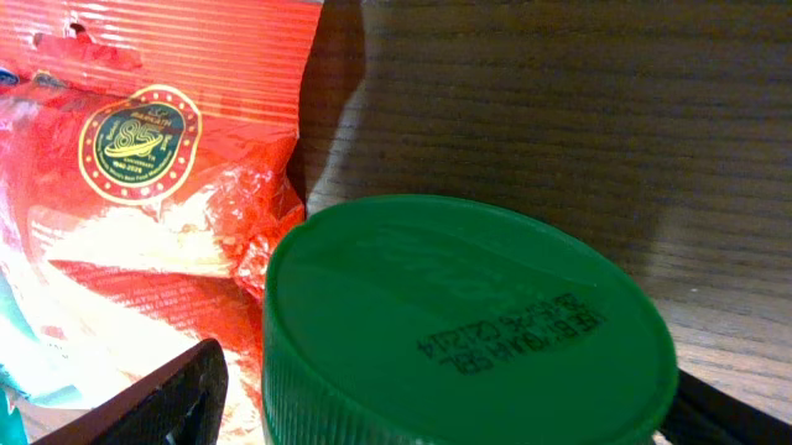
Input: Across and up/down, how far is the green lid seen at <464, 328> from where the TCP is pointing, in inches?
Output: 0.5 right / 1.2 up
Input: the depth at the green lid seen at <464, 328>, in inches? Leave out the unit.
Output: 2.5
